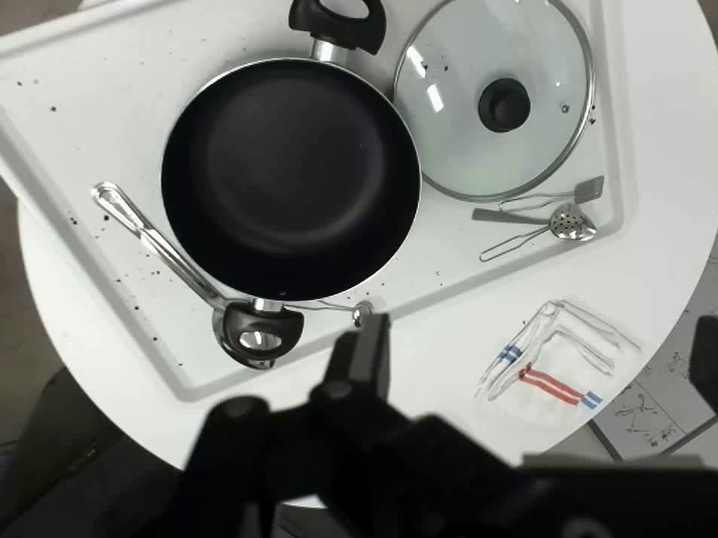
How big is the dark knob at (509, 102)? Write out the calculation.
Actual size ≈ 6.0 cm
Endpoints: (478, 113), (528, 96)
Size in pixels = √((528 − 478)² + (113 − 96)²) = 53 px
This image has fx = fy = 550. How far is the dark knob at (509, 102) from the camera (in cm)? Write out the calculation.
Distance from the camera = focal length × actual size / size in pixels = 550 × 6.0 / 53 = 62.3 cm
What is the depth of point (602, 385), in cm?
91.5
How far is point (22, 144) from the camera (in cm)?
54.4
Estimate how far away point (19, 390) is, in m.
1.441
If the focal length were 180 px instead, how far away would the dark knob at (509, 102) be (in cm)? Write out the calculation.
Distance from the camera = focal length × actual size / size in pixels = 180 × 6.0 / 53 = 20.4 cm
